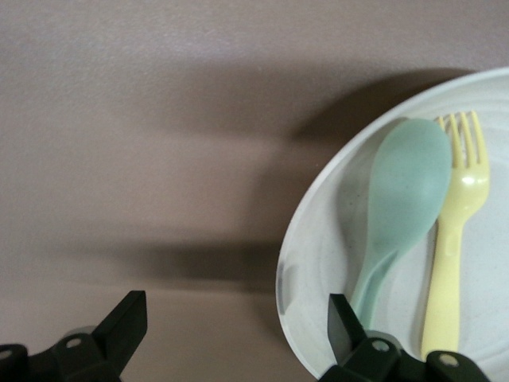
Input: How far is the plate at (x=322, y=250) beyond where the jaws currently end, along the gripper axis? Give it in cm. Round it.
Output: 1cm
Input: Horizontal and vertical move so the jaws point at the plate at (x=322, y=250)? Give it in cm. Round it.
Output: right 5cm, up 3cm
Input: Please give the horizontal and the vertical move that line up the jaws with the fork at (x=469, y=187). Give it in cm. Round it.
Output: right 11cm, up 7cm
Input: Starting from the current fingertip position, how should the arm move in the gripper frame to reach the grey-green spoon at (x=410, y=171)? Give it in cm. Round it.
Output: right 8cm, up 7cm, back 2cm
